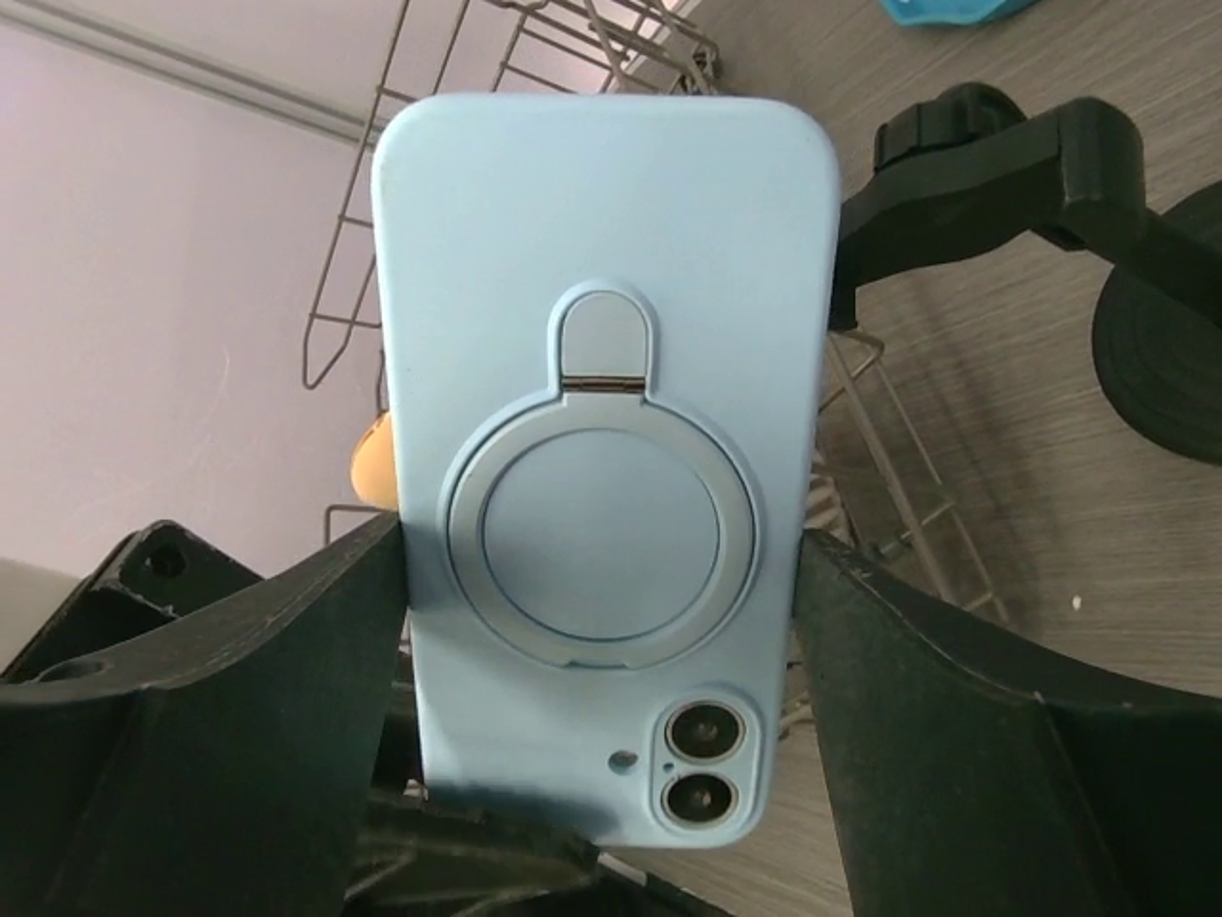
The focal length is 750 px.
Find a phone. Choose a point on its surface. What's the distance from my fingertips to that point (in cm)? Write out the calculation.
Where the fingertips would meet: at (599, 548), depth ≈ 14.9 cm
Phone: at (604, 266), depth ≈ 12.0 cm
Ahead = object depth - fingertip depth = 12.0 - 14.9 = -2.9 cm
Right of the fingertips ≈ 0.1 cm
Down from the fingertips ≈ -4.9 cm
Straight-line distance = √(ahead² + right² + down²) = √((-2.9)² + 0.1² + (-4.9)²) = 5.7 cm
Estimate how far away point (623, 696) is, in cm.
15.1
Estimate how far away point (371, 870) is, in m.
0.157
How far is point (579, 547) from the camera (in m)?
0.140
